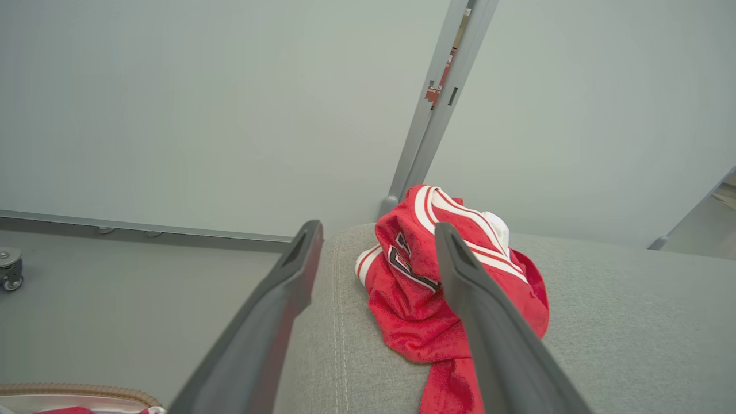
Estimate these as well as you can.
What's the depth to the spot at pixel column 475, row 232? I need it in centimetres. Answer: around 26.0 cm
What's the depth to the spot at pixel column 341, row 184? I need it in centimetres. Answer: around 63.8 cm
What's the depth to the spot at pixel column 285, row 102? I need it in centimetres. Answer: around 52.1 cm
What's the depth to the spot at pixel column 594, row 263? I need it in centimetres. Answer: around 39.3 cm
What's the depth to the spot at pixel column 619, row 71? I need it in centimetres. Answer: around 55.8 cm
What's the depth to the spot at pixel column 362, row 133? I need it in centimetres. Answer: around 57.7 cm
